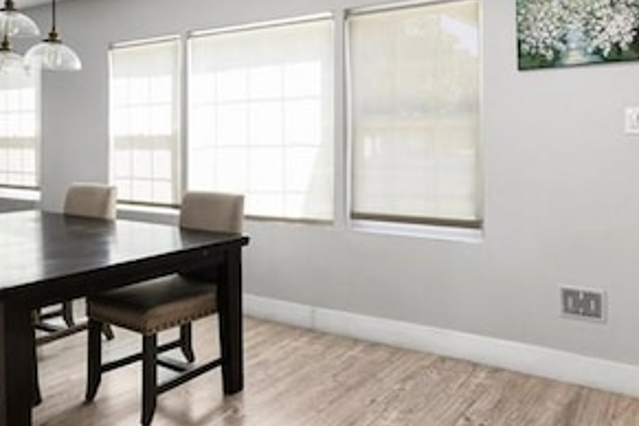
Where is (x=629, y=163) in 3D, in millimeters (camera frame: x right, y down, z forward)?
(1469, -227, 2511)

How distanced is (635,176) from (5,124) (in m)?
6.05

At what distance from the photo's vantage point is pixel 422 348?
11.2 ft

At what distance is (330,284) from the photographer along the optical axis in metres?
3.85

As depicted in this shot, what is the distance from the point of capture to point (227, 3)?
13.9ft

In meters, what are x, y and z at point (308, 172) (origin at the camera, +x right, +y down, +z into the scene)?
(-0.04, -0.29, 3.96)

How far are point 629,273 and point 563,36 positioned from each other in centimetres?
120

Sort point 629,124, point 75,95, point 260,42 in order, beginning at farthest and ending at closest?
point 75,95
point 260,42
point 629,124

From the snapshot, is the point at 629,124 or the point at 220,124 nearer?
the point at 629,124

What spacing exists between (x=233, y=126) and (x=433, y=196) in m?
1.71

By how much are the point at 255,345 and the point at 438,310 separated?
3.70 feet

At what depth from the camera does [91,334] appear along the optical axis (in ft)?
9.96

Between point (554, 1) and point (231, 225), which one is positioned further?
point (231, 225)

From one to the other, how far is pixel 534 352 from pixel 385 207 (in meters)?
1.22

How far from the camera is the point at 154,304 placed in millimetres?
2777

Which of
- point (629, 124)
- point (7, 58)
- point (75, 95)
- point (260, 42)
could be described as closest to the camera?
point (629, 124)

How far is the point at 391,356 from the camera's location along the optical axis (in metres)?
3.38

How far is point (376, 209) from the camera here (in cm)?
364

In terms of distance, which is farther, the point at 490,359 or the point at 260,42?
the point at 260,42

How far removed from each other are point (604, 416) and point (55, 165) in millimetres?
5027

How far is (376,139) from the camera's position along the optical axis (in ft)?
11.8

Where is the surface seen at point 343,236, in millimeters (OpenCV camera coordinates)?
(185, 129, 3745)

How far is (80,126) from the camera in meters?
5.50
